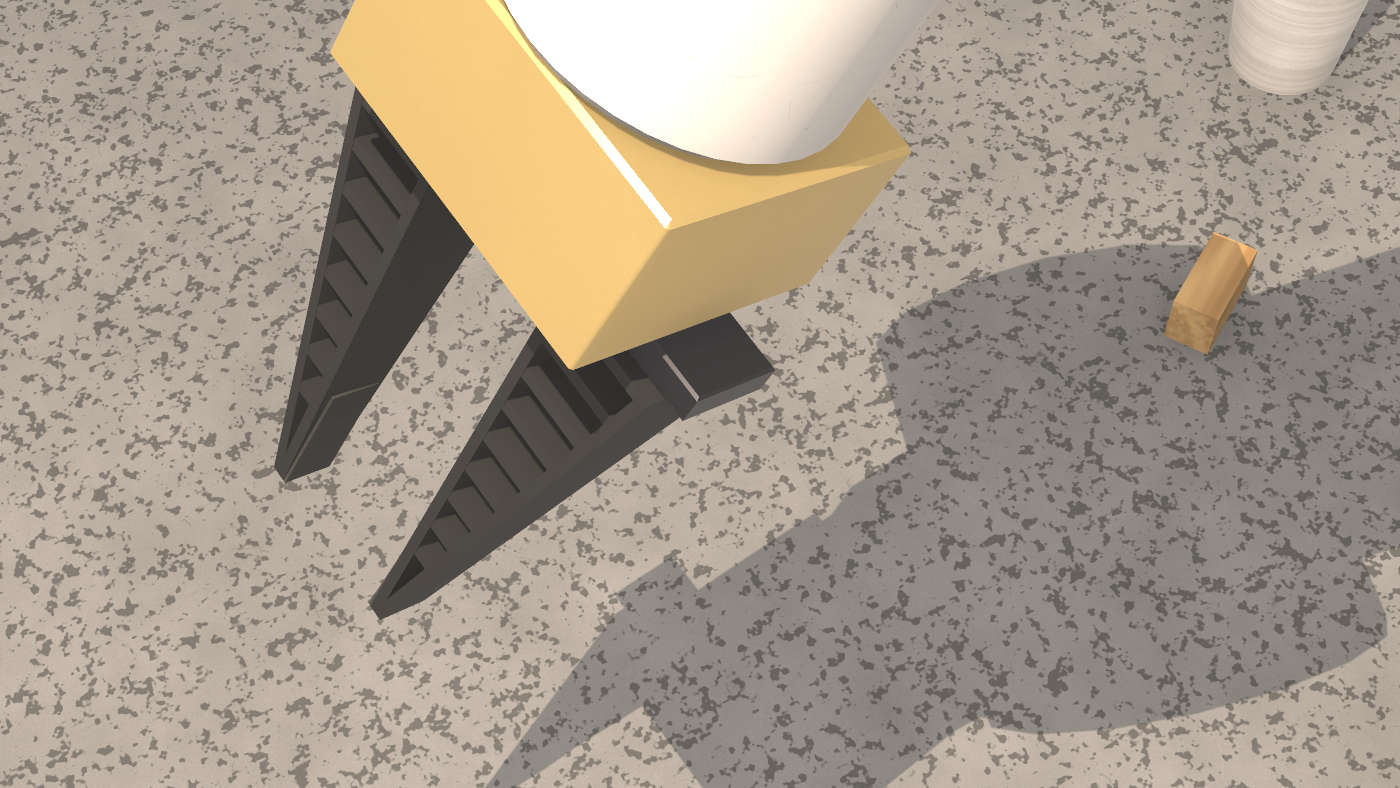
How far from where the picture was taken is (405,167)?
36.0cm

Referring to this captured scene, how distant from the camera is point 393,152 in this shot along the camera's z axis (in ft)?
1.184

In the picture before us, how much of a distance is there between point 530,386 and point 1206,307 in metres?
0.539

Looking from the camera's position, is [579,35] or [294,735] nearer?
[579,35]

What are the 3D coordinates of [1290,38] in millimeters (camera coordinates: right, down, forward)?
(249, -150, 893)

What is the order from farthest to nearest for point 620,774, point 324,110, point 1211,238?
point 324,110 > point 1211,238 > point 620,774

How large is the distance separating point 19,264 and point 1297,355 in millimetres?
526

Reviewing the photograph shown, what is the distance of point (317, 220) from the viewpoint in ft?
2.936

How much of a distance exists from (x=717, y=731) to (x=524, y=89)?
1.605 feet

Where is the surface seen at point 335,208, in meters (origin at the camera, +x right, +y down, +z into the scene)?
(-0.063, -0.032, 0.369)

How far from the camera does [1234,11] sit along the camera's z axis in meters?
0.916

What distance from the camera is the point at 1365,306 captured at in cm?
86.2

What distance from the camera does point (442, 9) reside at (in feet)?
1.013

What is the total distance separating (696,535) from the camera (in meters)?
0.807

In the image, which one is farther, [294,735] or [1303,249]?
[1303,249]

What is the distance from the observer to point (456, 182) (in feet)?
1.041

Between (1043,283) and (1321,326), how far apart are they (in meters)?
0.112
